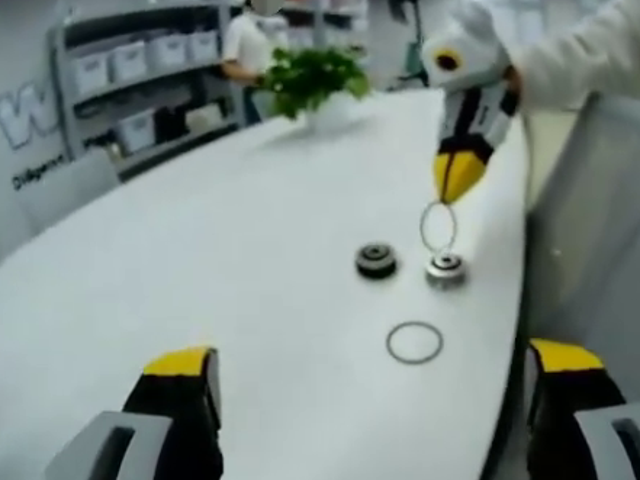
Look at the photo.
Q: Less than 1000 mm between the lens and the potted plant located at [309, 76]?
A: yep
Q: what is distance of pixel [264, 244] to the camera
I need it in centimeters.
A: 41.2 cm
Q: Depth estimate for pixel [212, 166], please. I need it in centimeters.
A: 84.8 cm
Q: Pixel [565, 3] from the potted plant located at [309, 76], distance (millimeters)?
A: 5185 mm
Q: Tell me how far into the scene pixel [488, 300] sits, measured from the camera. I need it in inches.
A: 9.6 in
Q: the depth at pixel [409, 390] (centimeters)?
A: 19.5 cm
